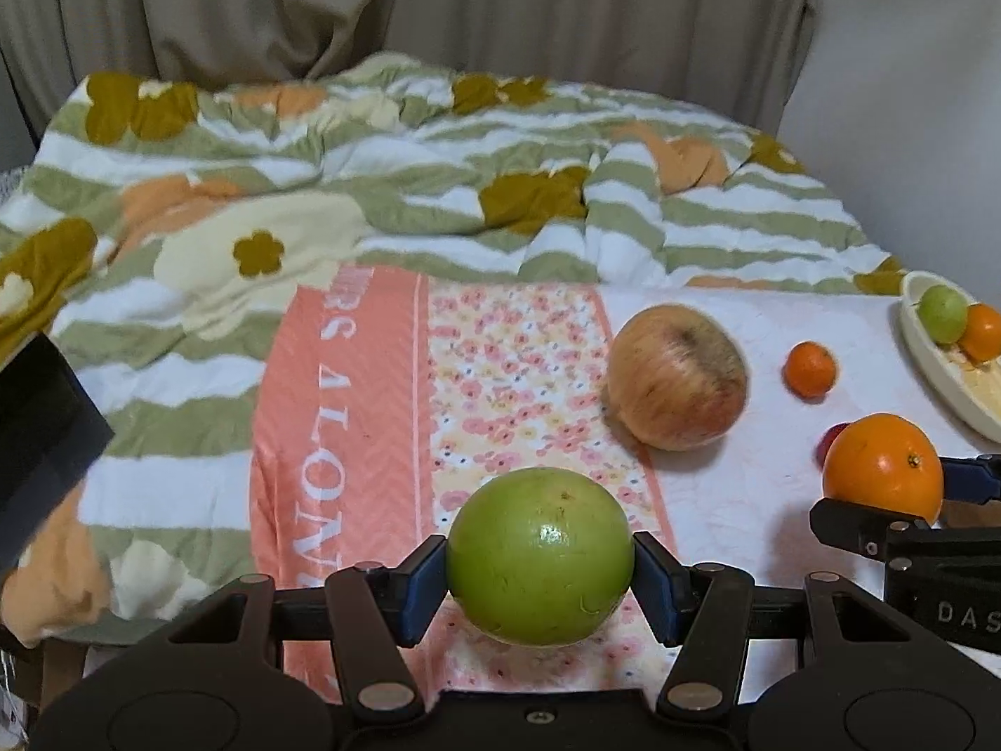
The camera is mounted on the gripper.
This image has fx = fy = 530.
1. Given a 3 cm finger opening, is the green fruit near (x=540, y=557) narrow enough?
Options: Yes | No
No
2. To get the green fruit near (x=540, y=557) over to the orange near (x=879, y=462), would it have to go right or left in the image?
Options: right | left
right
